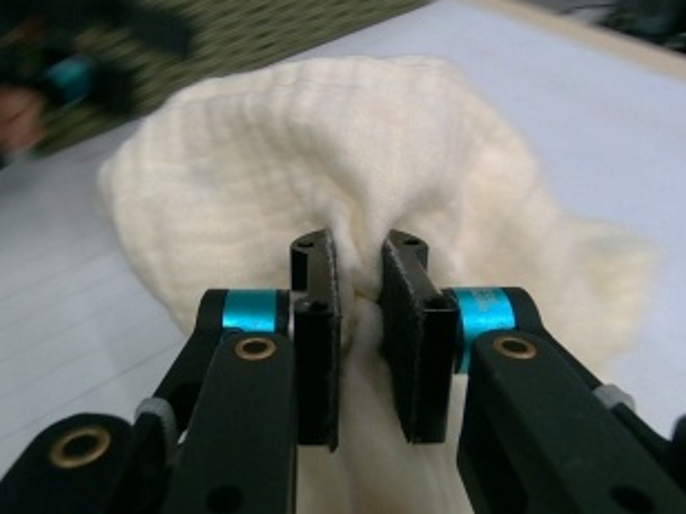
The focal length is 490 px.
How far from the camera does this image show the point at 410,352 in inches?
3.32

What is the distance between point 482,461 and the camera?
0.070 meters

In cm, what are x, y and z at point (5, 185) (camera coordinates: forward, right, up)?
(29.6, -21.9, 4.6)

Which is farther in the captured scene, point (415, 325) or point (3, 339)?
point (3, 339)

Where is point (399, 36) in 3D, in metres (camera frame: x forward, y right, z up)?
(0.412, 0.047, 0.187)

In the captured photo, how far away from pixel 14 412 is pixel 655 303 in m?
0.276

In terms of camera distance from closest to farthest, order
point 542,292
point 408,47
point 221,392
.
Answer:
point 221,392 < point 542,292 < point 408,47

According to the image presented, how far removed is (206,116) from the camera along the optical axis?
0.154 m

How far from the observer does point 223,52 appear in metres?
0.355

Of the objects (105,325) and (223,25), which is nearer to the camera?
(105,325)

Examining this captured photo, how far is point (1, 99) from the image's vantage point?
22.7cm

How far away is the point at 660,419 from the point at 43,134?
36.5 centimetres

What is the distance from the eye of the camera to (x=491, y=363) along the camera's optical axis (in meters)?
0.067

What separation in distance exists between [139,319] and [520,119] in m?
0.259

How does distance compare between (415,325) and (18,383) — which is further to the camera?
(18,383)

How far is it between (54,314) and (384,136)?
191mm

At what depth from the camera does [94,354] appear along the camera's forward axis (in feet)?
0.686

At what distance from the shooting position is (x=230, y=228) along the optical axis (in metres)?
0.141

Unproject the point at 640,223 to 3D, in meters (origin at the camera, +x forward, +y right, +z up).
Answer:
(0.252, 0.147, 0.017)

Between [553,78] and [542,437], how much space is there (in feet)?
1.160

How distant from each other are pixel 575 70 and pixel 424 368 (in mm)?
350

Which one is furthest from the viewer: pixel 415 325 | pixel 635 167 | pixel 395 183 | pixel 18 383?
pixel 635 167

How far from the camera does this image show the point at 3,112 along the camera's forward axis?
0.231 m
